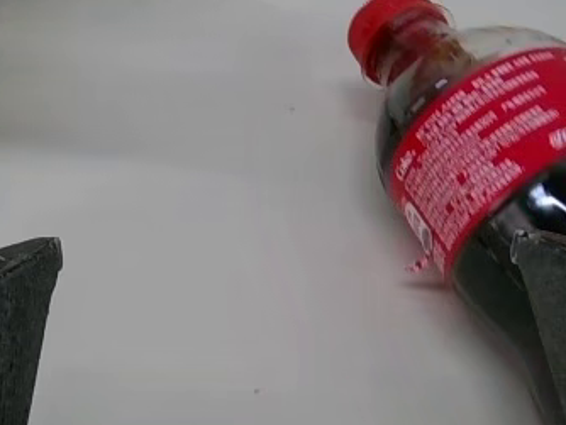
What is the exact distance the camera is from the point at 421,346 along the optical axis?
183 millimetres

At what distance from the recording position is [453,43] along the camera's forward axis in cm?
18.6

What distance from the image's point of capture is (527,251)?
0.106 m

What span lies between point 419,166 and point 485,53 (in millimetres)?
34

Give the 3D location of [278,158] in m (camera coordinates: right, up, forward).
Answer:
(-0.002, 0.018, 0.219)

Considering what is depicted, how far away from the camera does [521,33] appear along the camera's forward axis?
0.184 metres

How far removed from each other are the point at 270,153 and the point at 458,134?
0.070 metres

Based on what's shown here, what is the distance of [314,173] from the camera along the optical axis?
0.712ft

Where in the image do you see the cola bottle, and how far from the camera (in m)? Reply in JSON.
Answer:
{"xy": [517, 154], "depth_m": 0.157}

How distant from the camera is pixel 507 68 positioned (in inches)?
6.63

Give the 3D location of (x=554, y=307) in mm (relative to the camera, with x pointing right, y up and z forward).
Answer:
(37, -13, 97)

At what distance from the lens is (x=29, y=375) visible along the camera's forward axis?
87 mm

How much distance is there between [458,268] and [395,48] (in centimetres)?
7.3

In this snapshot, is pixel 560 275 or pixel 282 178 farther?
pixel 282 178

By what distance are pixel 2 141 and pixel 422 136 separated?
0.412 ft

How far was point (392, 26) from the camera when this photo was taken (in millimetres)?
203
